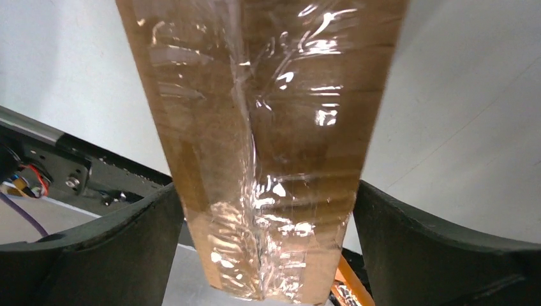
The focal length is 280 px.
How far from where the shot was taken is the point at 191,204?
121 millimetres

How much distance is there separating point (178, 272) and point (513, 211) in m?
0.539

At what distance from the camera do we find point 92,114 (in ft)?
0.970

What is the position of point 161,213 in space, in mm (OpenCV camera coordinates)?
(-47, 25, 117)

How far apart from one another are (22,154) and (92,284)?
1.169 feet

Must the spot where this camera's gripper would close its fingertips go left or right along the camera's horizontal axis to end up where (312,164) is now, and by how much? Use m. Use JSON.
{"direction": "right", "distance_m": 0.017}

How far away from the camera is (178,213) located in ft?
0.449

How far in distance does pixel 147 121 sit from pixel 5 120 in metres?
0.166

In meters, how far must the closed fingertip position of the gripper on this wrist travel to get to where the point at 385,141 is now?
0.197

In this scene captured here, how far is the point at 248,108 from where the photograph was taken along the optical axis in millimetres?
92

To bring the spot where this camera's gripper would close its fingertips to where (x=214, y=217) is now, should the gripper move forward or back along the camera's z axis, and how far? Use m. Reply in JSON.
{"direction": "back", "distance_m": 0.026}

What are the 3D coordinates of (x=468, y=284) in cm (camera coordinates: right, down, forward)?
(4.4, 3.0, 6.2)

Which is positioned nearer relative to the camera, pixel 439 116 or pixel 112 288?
pixel 112 288

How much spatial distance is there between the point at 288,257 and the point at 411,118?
216 mm

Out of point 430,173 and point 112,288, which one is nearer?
point 112,288

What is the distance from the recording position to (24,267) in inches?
2.07

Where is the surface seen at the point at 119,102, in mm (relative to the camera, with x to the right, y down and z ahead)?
(-160, -54, 284)

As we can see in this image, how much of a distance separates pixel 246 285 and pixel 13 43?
0.981ft

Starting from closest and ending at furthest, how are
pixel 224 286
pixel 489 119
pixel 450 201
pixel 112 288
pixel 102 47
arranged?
pixel 112 288
pixel 224 286
pixel 102 47
pixel 489 119
pixel 450 201

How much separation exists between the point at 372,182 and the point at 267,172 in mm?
267

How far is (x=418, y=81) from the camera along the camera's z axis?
253 millimetres

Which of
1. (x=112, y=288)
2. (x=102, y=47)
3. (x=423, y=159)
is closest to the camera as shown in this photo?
(x=112, y=288)

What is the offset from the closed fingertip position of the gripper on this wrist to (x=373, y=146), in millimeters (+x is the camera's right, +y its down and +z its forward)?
(114, -26, 154)

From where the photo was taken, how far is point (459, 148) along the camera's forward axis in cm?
30.0

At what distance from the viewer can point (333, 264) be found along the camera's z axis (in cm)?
13.5

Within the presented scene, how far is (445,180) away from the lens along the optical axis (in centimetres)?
33.2

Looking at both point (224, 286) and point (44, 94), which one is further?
point (44, 94)
